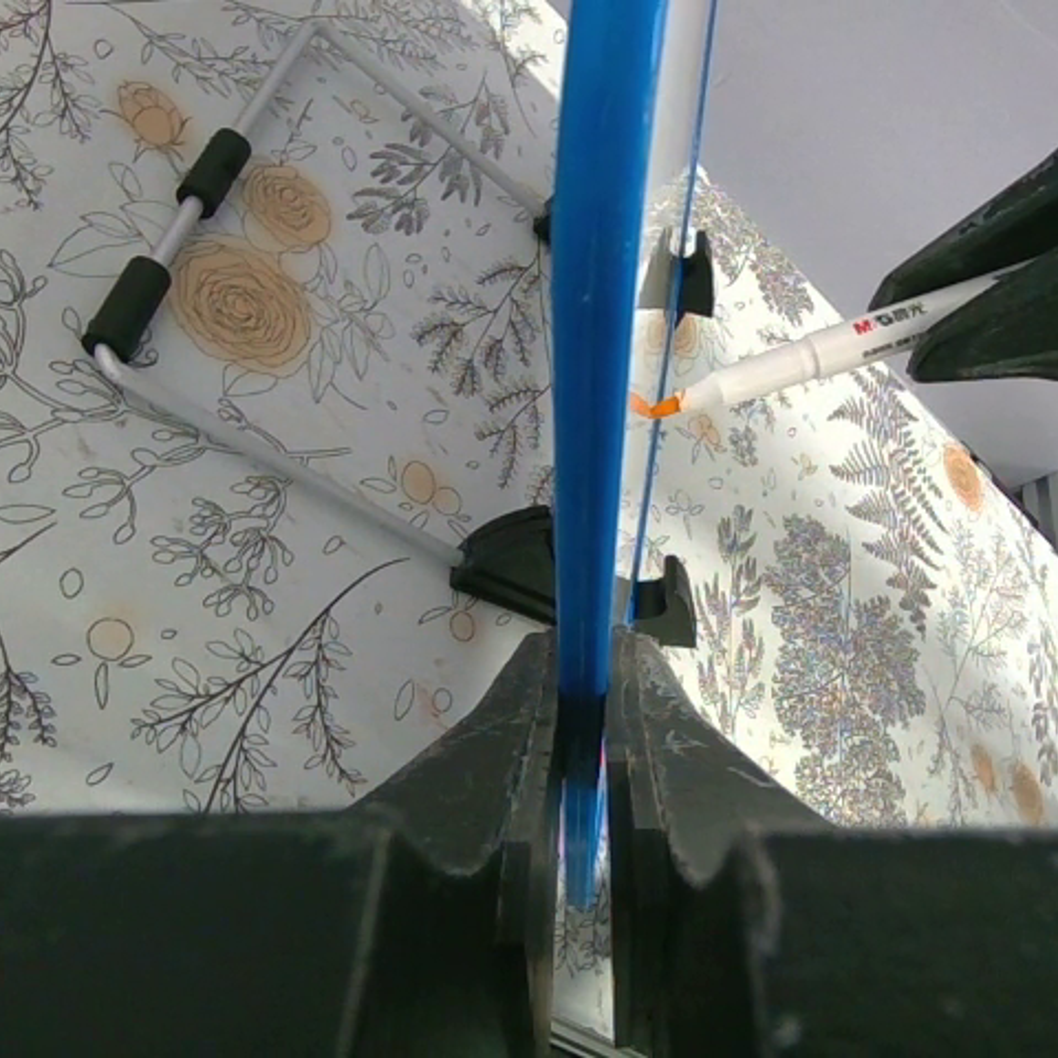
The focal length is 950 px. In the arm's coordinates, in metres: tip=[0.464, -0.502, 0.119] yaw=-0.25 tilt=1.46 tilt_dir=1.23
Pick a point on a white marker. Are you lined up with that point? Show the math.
White marker: at (834, 351)
Going straight down, the gripper lands at: (313, 794)
Gap right in the picture ≈ 0.036 m
Gap up in the picture ≈ 0.068 m
Picture right, in the arm's axes = (cos(yaw), sin(yaw)) = (cos(-0.25), sin(-0.25)) = (0.969, -0.247)
Picture up, in the arm's axes = (-sin(yaw), cos(yaw)) = (0.247, 0.969)
Move = gap right × picture right + gap up × picture up = 0.036 × (0.969, -0.247) + 0.068 × (0.247, 0.969) = (0.052, 0.057) m
New position = tip + move = (0.464, -0.502) + (0.052, 0.057) = (0.516, -0.445) m
Distance to move = √(0.052² + 0.057²) = 0.077 m
Lined up (within 0.02 m)? 0.077 ≥ 0.02, so no
